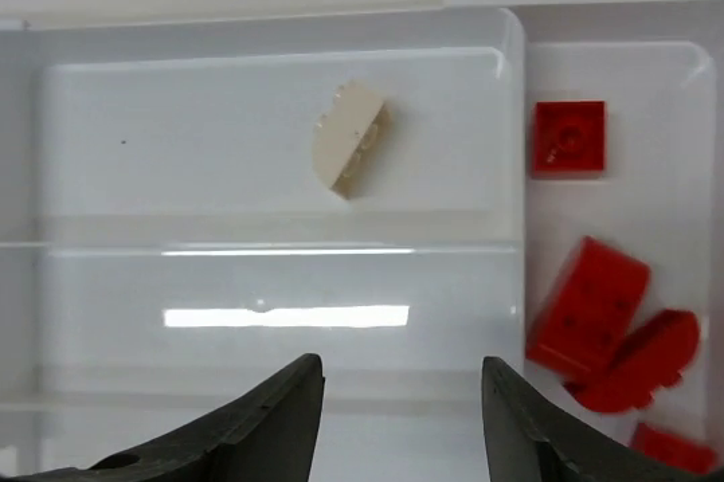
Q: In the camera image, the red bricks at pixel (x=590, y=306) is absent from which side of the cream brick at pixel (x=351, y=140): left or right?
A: Left
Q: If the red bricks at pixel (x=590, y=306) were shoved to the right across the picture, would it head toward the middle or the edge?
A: The edge
